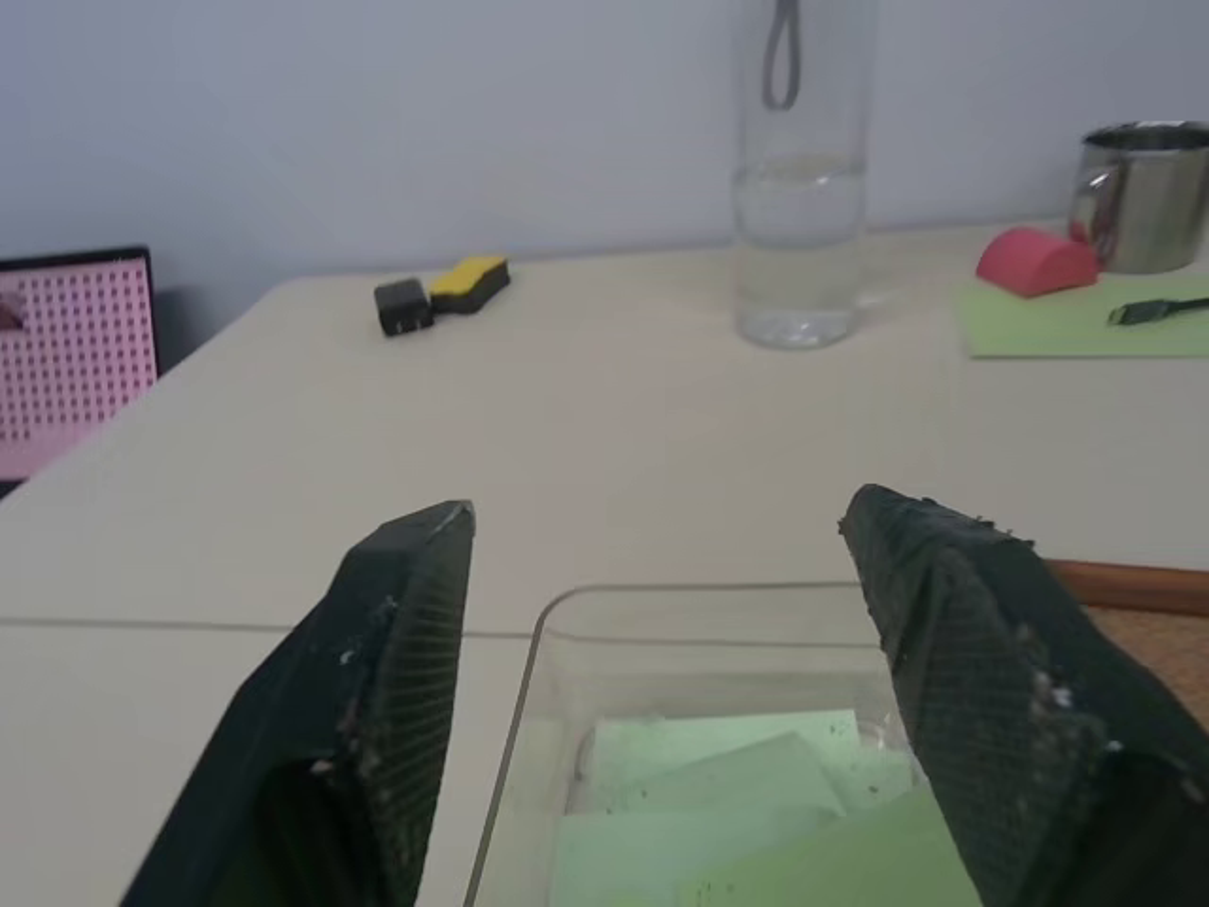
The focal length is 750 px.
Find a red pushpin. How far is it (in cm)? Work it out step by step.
Pixel: (1030, 263)
Edges: (987, 250), (1093, 282)
Apparent size = √((1093 − 987)² + (282 − 250)²) = 111 px
Real size ≈ 6.6 cm
Distance = focal length × real size / apparent size = 750 × 6.6 / 111 = 44.6 cm
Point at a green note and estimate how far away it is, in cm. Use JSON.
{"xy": [1060, 325], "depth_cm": 42.4}
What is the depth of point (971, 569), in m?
0.070
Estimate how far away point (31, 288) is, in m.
0.708
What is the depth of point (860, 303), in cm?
48.2
